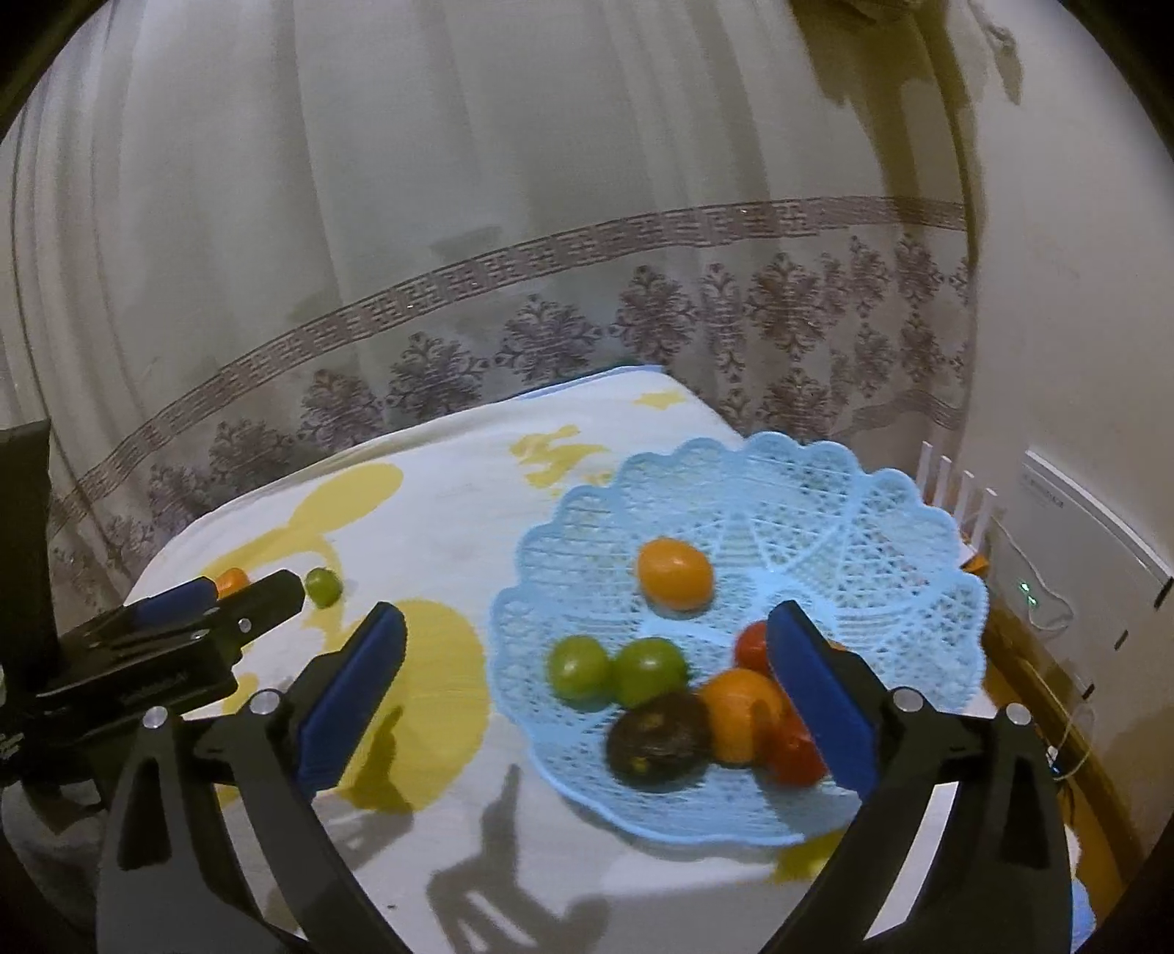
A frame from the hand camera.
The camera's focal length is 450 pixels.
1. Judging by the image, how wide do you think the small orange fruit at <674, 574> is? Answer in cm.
From the image, the width of the small orange fruit at <674, 574> is estimated at 4.0 centimeters.
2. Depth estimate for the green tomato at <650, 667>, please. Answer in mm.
Seen from the camera, the green tomato at <650, 667> lies at a depth of 175 millimeters.
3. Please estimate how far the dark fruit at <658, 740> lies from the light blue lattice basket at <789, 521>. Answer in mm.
The direct distance between the dark fruit at <658, 740> and the light blue lattice basket at <789, 521> works out to 157 millimeters.
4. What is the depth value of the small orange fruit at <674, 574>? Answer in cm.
The small orange fruit at <674, 574> appears at a camera distance of 21.8 centimeters.
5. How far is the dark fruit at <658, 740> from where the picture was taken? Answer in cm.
The range from the camera to the dark fruit at <658, 740> is 13.2 centimeters.
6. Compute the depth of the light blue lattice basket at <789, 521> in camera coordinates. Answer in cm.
The distance between the lens and the light blue lattice basket at <789, 521> is 24.0 centimeters.
